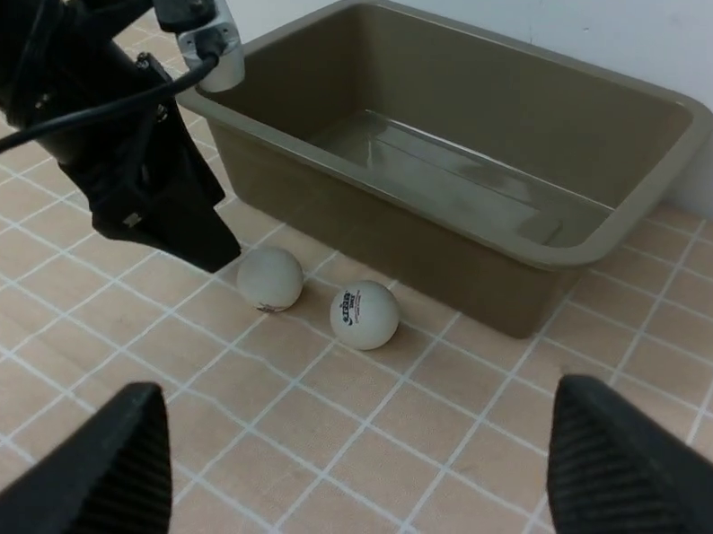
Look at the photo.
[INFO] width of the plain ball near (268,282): 39 millimeters
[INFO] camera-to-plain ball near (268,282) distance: 481 millimeters
